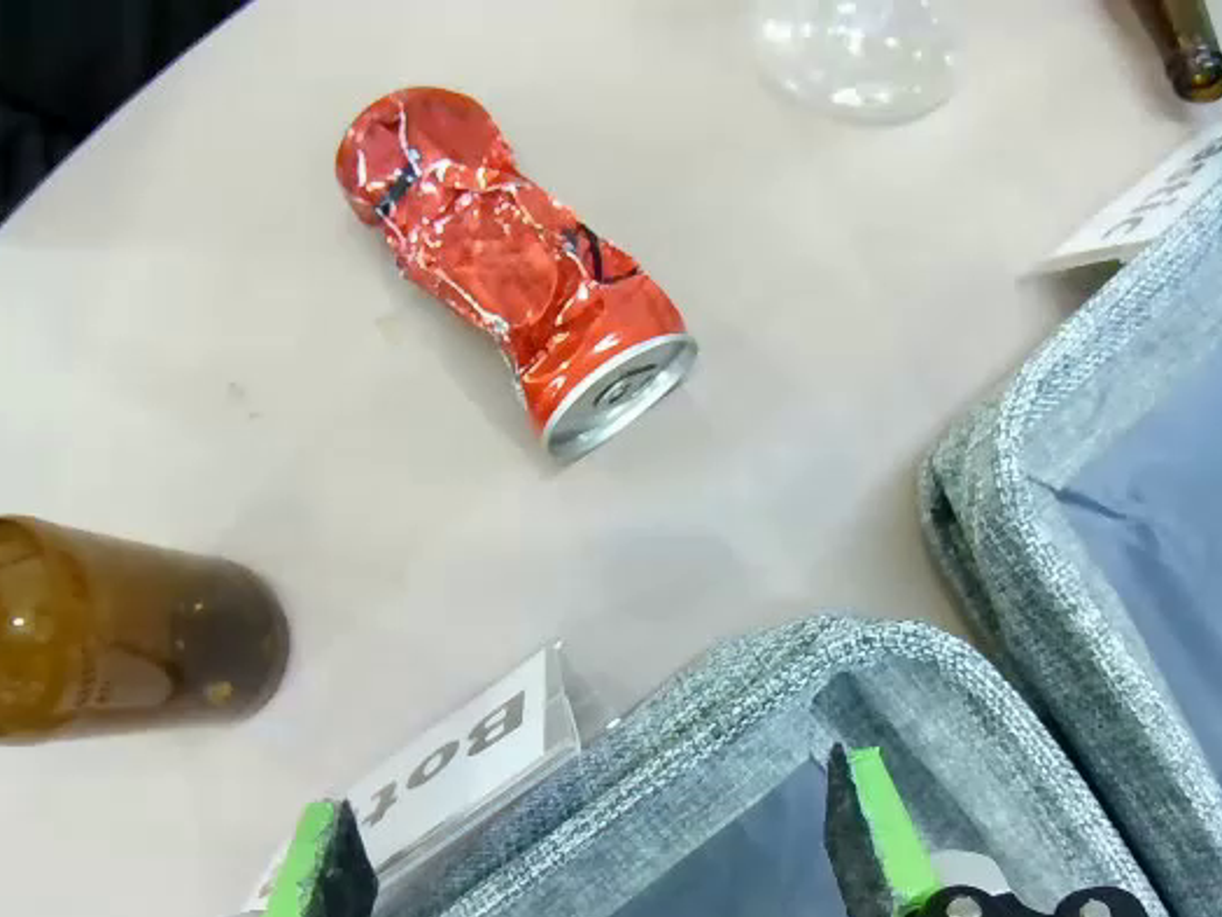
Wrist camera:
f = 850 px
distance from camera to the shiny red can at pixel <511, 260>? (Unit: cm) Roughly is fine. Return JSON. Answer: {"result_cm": 22}
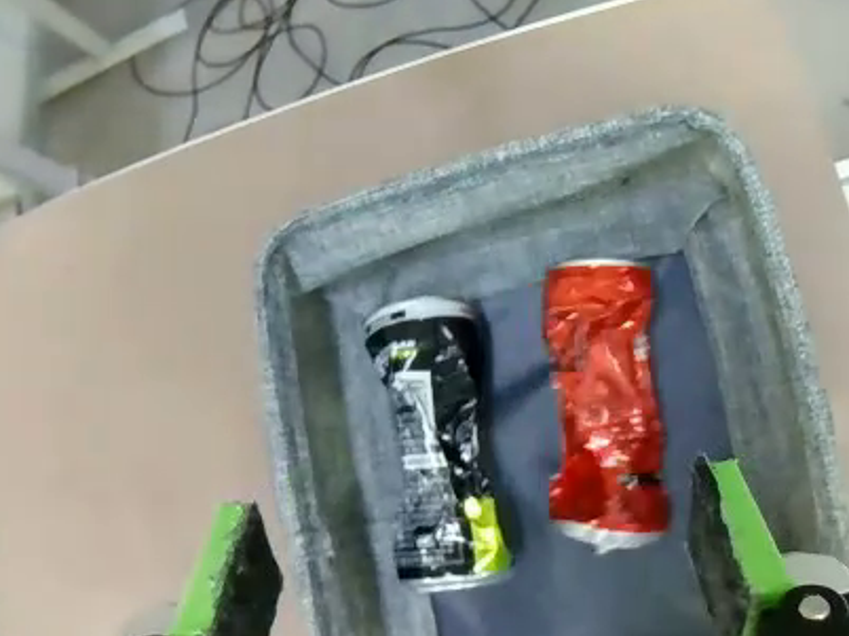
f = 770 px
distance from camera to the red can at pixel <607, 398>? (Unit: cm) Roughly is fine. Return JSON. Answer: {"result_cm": 33}
